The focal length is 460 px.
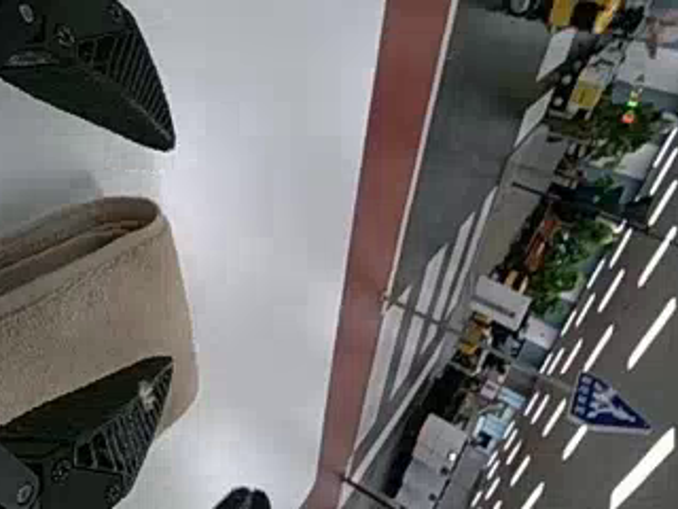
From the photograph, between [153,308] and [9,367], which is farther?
[153,308]

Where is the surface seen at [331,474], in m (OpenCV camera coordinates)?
(-0.072, 2.258, 4.715)

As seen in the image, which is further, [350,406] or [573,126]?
[573,126]

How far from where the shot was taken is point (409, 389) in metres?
6.659

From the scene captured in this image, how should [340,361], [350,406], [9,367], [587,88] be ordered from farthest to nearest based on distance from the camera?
[587,88] → [350,406] → [340,361] → [9,367]

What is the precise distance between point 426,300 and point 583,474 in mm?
3212

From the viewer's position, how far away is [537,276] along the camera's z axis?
31.814 feet

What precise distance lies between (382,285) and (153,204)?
338.6 cm

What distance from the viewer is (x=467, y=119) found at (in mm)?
3733

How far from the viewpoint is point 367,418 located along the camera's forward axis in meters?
5.080

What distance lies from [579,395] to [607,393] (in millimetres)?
226

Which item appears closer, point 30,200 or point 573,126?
point 30,200

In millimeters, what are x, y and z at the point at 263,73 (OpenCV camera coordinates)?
(-52, -125, 317)

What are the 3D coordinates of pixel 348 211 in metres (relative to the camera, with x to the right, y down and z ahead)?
(0.012, -0.050, 0.530)

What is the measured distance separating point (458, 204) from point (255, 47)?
4.548 meters

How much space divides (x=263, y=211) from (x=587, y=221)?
10.648m

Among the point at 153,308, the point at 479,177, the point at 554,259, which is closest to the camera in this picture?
the point at 153,308

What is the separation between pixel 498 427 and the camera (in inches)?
358.20

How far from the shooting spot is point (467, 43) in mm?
3072

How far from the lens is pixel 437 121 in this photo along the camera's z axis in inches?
124.23

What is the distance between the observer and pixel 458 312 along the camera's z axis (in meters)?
7.382

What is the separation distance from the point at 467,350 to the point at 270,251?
29.402 ft

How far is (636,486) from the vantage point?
14.836 ft
